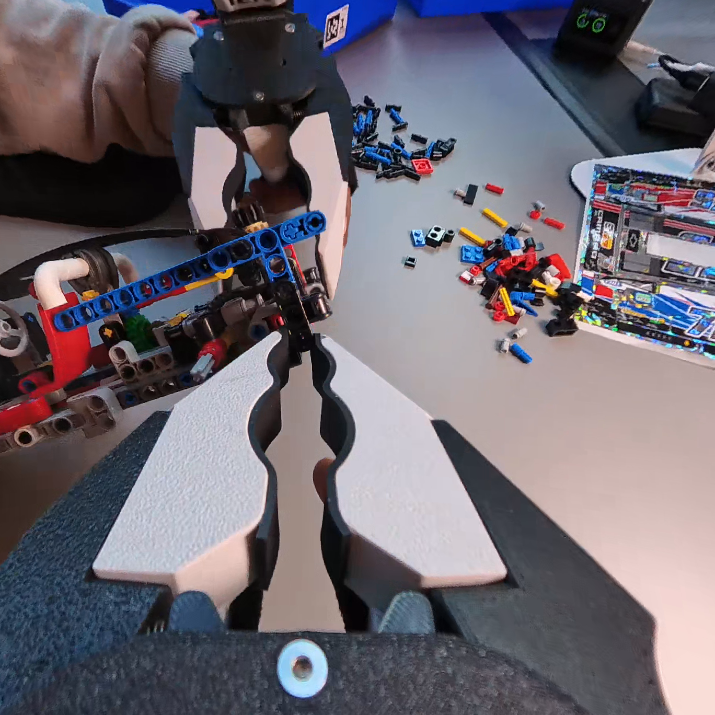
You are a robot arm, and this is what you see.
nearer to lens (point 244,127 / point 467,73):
Point 244,127
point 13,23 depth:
281 mm
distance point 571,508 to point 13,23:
487 mm
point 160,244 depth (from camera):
315 mm
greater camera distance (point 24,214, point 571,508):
Point 24,214
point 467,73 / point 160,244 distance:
405 mm
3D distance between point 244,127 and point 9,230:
218 mm
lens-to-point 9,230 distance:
303 mm
